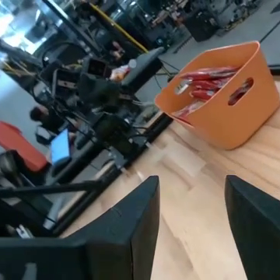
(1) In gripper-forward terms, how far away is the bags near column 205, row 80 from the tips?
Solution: approx. 423 millimetres
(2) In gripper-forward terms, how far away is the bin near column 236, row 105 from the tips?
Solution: approx. 321 millimetres
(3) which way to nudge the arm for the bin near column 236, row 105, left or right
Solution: right
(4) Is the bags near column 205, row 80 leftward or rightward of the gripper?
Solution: right
